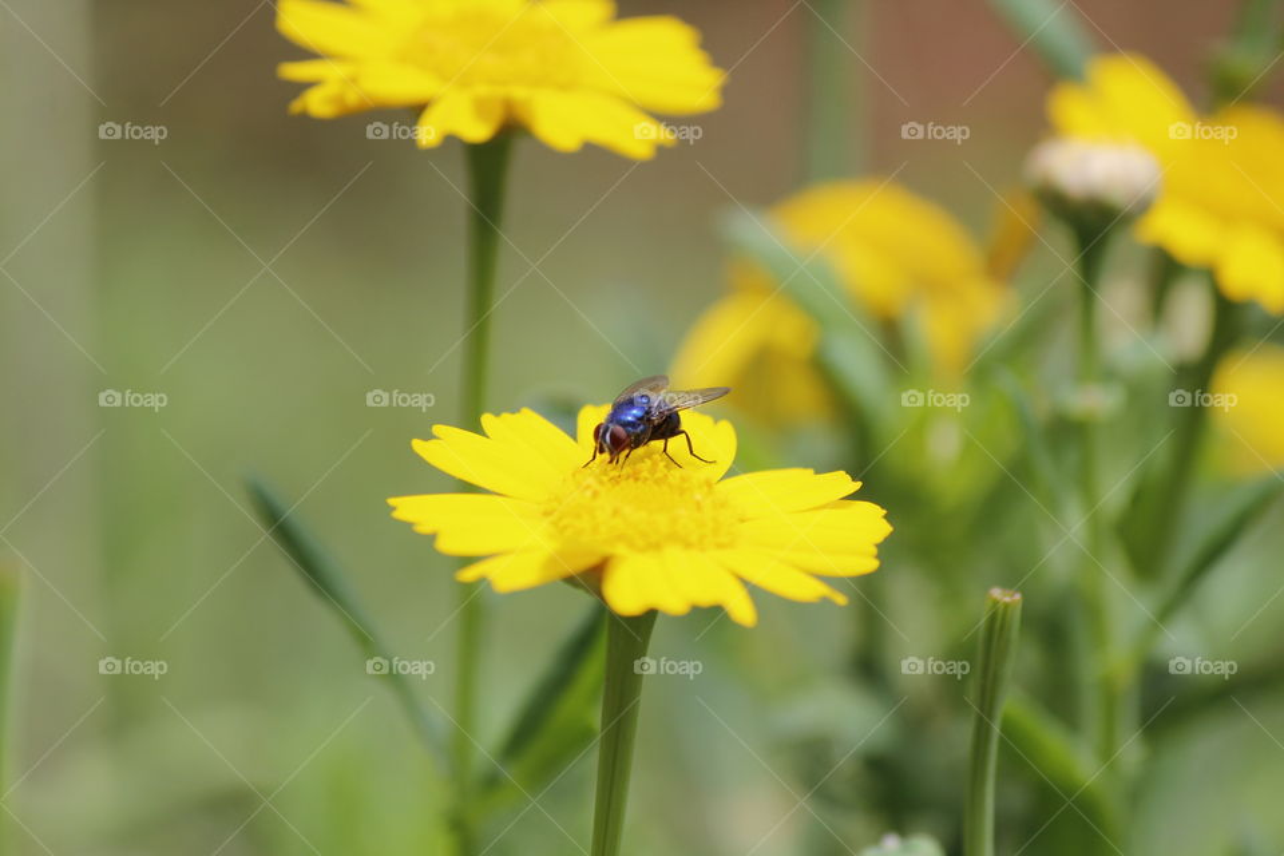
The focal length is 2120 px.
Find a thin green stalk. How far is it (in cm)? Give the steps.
Location: (1090, 500)
Endpoints: (1086, 232), (1106, 757)
Size in the image = sqrt((1106 - 1086)^2 + (757 - 232)^2) = 525 px
Physical size ≈ 5.0 cm
Depth = focal length * physical size / size in the image = 2120 * 5.0 / 525 = 20.2 cm
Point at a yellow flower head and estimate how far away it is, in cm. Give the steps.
Location: (641, 518)
Endpoints: (396, 498), (878, 542)
Size in the image = sqrt((878 - 396)^2 + (542 - 498)^2) = 484 px
Physical size ≈ 3.4 cm
Depth = focal length * physical size / size in the image = 2120 * 3.4 / 484 = 14.9 cm
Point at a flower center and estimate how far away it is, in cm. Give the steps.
Location: (642, 506)
Endpoints: (549, 502), (736, 511)
Size in the image = sqrt((736 - 549)^2 + (511 - 502)^2) = 187 px
Physical size ≈ 1.3 cm
Depth = focal length * physical size / size in the image = 2120 * 1.3 / 187 = 14.7 cm
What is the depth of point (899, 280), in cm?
24.8
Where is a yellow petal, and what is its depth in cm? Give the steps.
Location: (474, 522)
Endpoints: (393, 511), (550, 534)
Size in the image = sqrt((550 - 393)^2 + (534 - 511)^2) = 159 px
Physical size ≈ 1.1 cm
Depth = focal length * physical size / size in the image = 2120 * 1.1 / 159 = 14.7 cm
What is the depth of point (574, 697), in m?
0.177
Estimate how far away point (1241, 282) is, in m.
0.194
